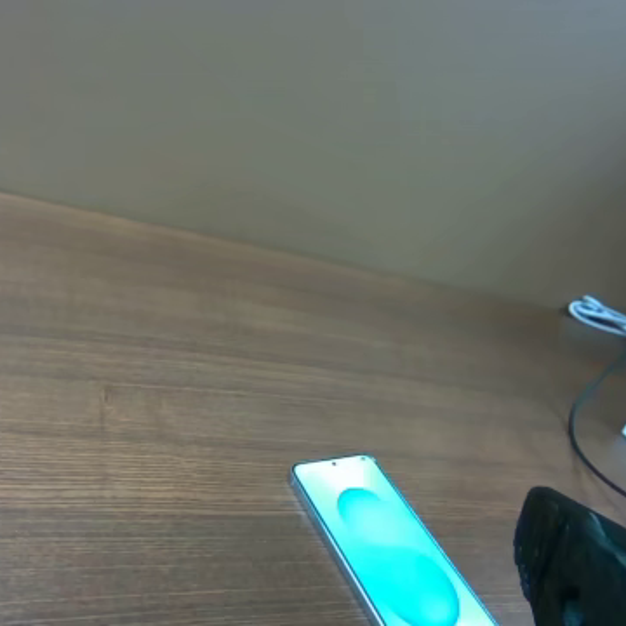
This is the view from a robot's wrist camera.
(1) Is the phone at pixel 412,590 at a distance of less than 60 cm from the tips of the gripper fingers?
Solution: Yes.
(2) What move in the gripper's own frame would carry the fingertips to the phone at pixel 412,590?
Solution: 8.9 cm to the right, 20.0 cm down, 14.0 cm forward.
